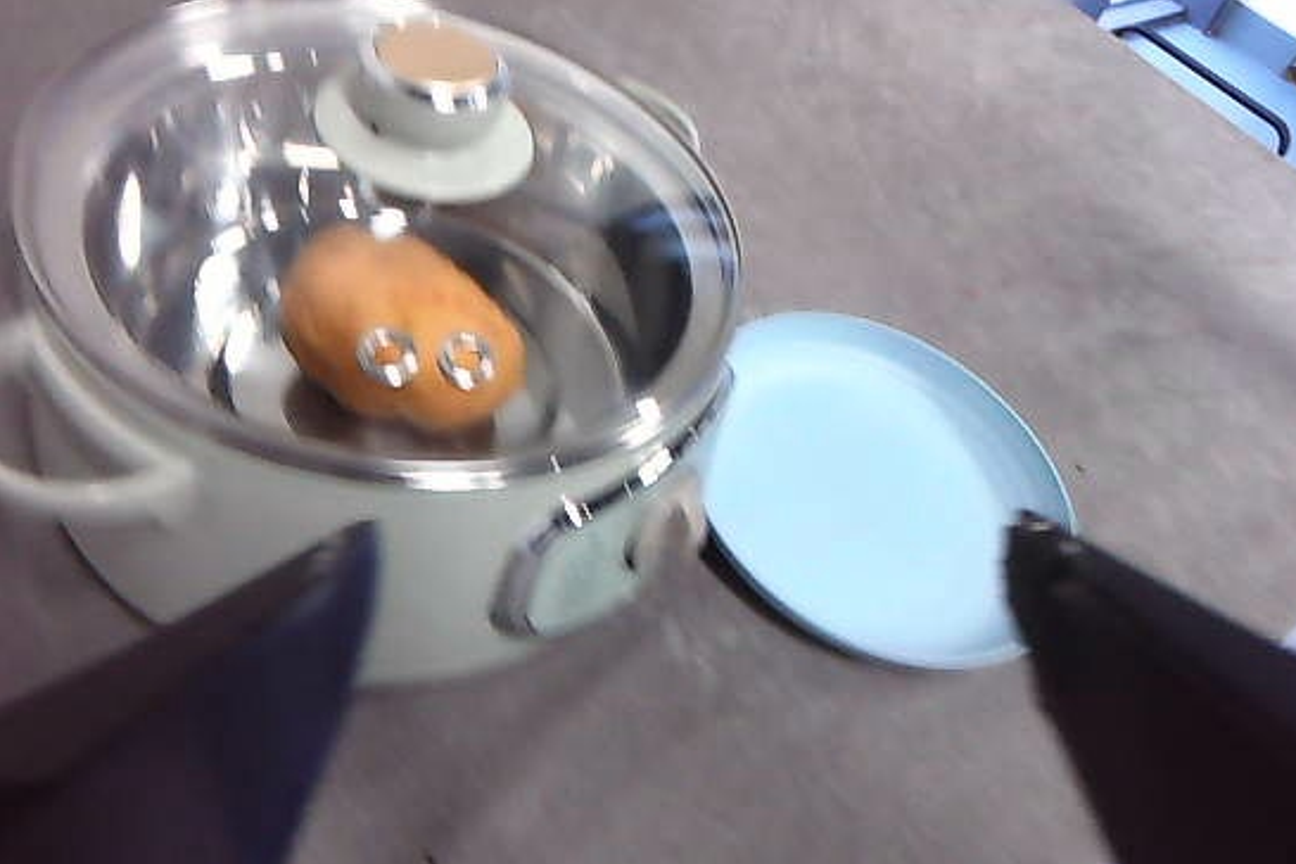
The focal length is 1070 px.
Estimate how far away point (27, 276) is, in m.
0.31
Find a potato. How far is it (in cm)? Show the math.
Location: (354, 283)
Endpoints: (299, 254), (494, 410)
Apparent size = sqrt((494 - 299)^2 + (410 - 254)^2) = 250 px
Actual size: about 9.3 cm
Distance from the camera = focal length * actual size / apparent size = 1070 * 9.3 / 250 = 39.8 cm
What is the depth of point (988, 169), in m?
0.78
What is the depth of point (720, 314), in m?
0.40
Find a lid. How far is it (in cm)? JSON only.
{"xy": [243, 124], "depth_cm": 41.7}
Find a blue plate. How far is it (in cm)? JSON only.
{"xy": [872, 473], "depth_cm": 53.4}
